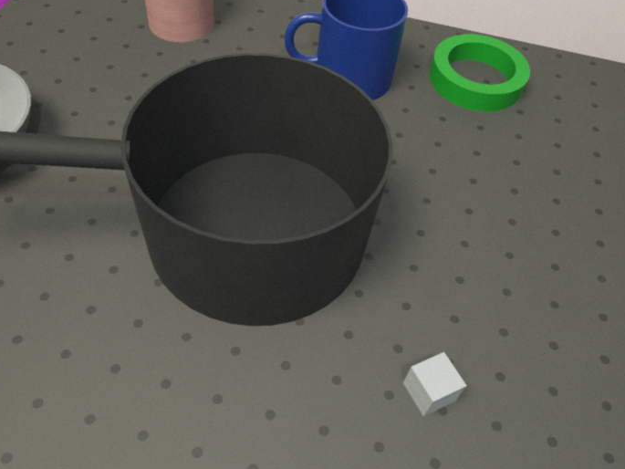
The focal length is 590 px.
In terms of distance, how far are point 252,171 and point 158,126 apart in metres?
0.11

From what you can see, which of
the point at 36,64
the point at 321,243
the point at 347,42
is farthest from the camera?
the point at 36,64

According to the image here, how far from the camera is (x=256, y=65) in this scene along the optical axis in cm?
50.5

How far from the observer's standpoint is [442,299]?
50.2 centimetres

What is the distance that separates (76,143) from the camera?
0.41 metres

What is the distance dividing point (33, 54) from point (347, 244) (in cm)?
45.6

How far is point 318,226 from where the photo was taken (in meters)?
0.53

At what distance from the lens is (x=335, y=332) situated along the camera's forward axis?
18.67 inches

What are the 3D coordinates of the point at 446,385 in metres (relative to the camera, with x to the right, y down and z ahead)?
(0.096, 0.108, 0.423)

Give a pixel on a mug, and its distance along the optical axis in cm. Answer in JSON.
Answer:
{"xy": [357, 45], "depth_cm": 59.2}

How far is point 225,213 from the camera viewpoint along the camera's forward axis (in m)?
0.54

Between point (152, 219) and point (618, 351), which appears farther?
point (618, 351)

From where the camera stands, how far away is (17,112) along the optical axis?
0.57 meters

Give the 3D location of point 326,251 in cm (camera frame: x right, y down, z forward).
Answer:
(0.9, 1.2, 41.1)

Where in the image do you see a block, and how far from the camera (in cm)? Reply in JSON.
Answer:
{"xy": [433, 383], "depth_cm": 42.3}

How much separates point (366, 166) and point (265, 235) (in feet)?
0.35

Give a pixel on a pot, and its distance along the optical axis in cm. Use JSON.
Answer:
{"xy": [234, 181], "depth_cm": 55.9}

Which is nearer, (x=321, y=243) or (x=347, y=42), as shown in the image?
(x=321, y=243)

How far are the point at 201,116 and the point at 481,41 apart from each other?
359 millimetres

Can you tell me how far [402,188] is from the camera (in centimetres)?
57.7
